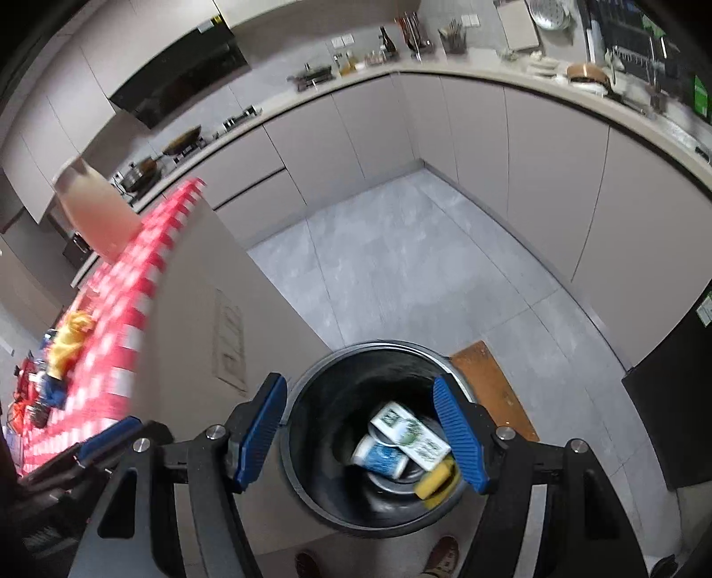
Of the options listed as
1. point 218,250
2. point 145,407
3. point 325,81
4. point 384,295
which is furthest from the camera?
point 325,81

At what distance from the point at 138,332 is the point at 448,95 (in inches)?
55.05

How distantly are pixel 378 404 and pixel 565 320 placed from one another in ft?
3.045

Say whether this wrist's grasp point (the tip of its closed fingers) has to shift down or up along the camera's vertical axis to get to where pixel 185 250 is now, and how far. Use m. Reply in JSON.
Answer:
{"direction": "up", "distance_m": 0.132}

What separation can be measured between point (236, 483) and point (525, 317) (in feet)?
3.764

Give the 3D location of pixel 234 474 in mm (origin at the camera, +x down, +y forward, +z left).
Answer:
(48, 61, 35)

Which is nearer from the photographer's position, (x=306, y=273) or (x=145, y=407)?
(x=145, y=407)

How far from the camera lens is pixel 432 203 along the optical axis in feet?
5.001

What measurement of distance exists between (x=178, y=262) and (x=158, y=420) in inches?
10.17

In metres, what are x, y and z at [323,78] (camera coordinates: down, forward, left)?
(-1.548, 1.358, 0.240)

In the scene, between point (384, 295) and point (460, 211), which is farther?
point (460, 211)

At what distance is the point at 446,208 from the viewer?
1461mm

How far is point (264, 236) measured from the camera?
72.66 inches

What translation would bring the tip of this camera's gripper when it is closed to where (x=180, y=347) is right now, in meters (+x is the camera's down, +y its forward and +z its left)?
(0.018, 0.178, 0.241)

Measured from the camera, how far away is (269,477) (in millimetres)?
356

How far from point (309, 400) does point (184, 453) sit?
297mm

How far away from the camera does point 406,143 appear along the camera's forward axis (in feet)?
5.260

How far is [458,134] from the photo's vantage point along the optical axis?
1090 millimetres

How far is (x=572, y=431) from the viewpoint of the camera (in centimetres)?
65.1

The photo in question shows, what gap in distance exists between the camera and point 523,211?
0.977 m

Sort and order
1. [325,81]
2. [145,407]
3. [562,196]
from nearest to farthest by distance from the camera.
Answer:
[145,407] < [562,196] < [325,81]

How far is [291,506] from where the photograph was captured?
0.350 meters

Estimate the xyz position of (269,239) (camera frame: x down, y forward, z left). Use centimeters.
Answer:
(-48.6, 186.7, 64.7)

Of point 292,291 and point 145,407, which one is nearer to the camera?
point 145,407

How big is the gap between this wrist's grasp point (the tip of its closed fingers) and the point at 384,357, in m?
0.224

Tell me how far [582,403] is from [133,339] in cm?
118.7

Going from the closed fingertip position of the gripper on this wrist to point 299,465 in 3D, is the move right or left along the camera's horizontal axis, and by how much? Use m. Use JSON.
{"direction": "left", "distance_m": 0.077}
